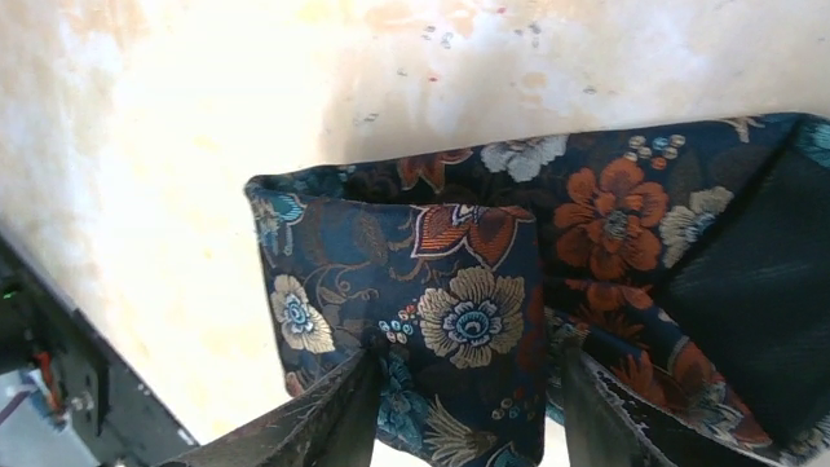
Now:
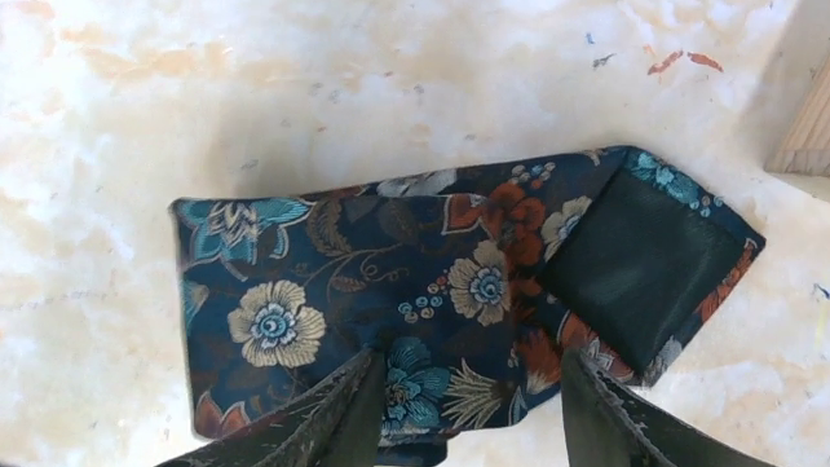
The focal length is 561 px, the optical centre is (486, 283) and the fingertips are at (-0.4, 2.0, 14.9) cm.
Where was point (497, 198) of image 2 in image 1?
[611, 177]
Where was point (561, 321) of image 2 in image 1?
[674, 350]
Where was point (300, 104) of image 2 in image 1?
[415, 49]
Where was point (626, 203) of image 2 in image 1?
[793, 200]
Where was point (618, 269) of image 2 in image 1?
[771, 293]
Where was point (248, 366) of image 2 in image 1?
[287, 345]
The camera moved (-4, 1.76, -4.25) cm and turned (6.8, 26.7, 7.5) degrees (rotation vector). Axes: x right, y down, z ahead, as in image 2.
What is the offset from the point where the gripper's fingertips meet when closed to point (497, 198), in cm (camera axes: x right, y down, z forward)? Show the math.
Match in image 1: (611, 177)
Lens distortion: small
Corrected for the turn = (611, 177) rotated by (-6.8, -26.7, -7.5) degrees = (335, 247)
Shift in x = 335 − 497 = -162 px
Pixels from centre = 335 − 486 = -151 px
Depth = (focal length × move right − pixels from centre × move ahead) ÷ shift = (561 × (-4) − (-151) × (-4.25)) ÷ (-162) = (-2244 − 641.75) ÷ (-162) = -2885.75 ÷ (-162) = 17.8 cm
Right of the camera = (x − centre x) × depth ÷ focal length = (497 − 486) × 17.8 ÷ 561 = 0.3 cm
Down from the camera = (y − centre y) × depth ÷ focal length = (198 − 283) × 17.8 ÷ 561 = -2.7 cm
From the fingertips = (right, down, depth) − fingertips = (0.3, -2.7, 17.8) − (-0.4, 2.0, 14.9) = (0.7, -4.7, 2.9) cm
Is that point where the fingertips would close? no
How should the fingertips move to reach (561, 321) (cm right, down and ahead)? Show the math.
Match in image 1: (674, 350)
Lens distortion: small
Corrected for the turn = (674, 350) rotated by (-6.8, -26.7, -7.5) degrees = (418, 407)
Shift in x = 418 − 561 = -143 px
Pixels from centre = 418 − 486 = -68 px
Depth = (focal length × move right − pixels from centre × move ahead) ÷ shift = (561 × (-4) − (-68) × (-4.25)) ÷ (-143) = (-2244 − 289) ÷ (-143) = -2533 ÷ (-143) = 17.7 cm
Right of the camera = (x − centre x) × depth ÷ focal length = (561 − 486) × 17.7 ÷ 561 = 2.4 cm
Down from the camera = (y − centre y) × depth ÷ focal length = (321 − 283) × 17.7 ÷ 561 = 1.2 cm
From the fingertips = (right, down, depth) − fingertips = (2.4, 1.2, 17.7) − (-0.4, 2.0, 14.9) = (2.8, -0.8, 2.8) cm
Is that point where the fingertips would close? no
